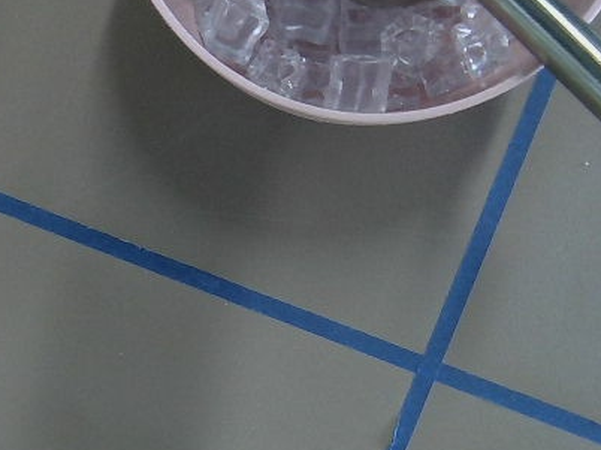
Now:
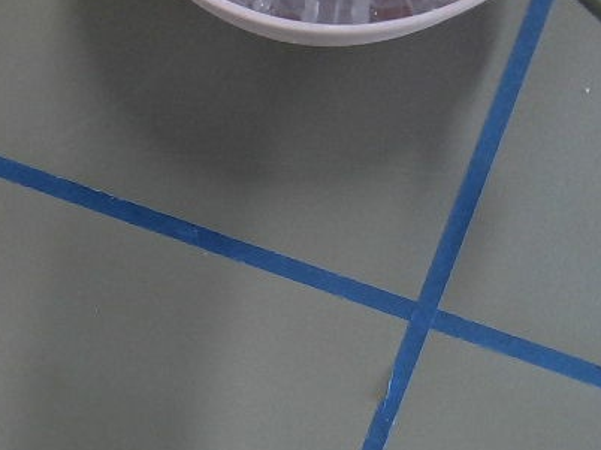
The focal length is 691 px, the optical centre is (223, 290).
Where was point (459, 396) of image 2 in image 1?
[460, 446]
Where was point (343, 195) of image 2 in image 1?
[356, 253]
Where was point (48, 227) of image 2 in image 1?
[77, 274]
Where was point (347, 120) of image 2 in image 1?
[362, 183]
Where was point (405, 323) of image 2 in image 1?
[412, 375]
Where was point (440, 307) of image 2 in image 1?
[444, 361]
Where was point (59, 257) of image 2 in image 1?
[86, 302]
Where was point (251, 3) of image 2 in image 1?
[279, 81]
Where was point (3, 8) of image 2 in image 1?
[43, 67]
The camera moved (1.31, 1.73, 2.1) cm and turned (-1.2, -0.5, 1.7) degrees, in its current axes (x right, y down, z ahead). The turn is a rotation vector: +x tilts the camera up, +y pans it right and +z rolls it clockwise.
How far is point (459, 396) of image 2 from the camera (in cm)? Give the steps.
In image 1: (460, 446)
Lens distortion: small
Without the rotation = (460, 446) rotated by (1.2, 0.5, -1.7) degrees = (470, 424)
Shift in y = 424 - 396 = 28 px
Pixels from centre = 424 - 290 = 134 px
Depth = (focal length · move down - pixels from centre · move ahead) / shift = (691 · 1.73 - 134 · 2.1) / 28 = (1195.43 - 281.4) / 28 = 914.03 / 28 = 32.6 cm
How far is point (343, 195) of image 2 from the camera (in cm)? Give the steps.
In image 1: (356, 253)
Lens distortion: small
Without the rotation = (356, 253) rotated by (1.2, 0.5, -1.7) degrees = (361, 234)
Shift in y = 234 - 195 = 39 px
Pixels from centre = 234 - 290 = -56 px
Depth = (focal length · move down - pixels from centre · move ahead) / shift = (691 · 1.73 - (-56) · 2.1) / 39 = (1195.43 - (-117.6)) / 39 = 1313.03 / 39 = 33.7 cm
